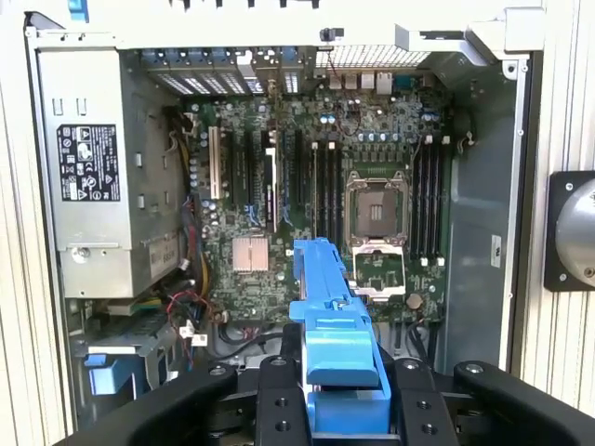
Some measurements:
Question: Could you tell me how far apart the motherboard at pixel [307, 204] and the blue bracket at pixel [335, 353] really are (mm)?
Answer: 357

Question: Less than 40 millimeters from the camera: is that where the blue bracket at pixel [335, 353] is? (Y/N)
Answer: N

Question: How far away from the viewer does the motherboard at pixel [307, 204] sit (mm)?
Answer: 451

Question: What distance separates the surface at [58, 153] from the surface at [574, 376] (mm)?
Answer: 681

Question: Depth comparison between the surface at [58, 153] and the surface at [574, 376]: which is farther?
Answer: surface at [574, 376]

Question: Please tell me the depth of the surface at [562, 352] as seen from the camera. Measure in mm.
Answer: 503

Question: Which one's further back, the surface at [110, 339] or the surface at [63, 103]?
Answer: surface at [110, 339]

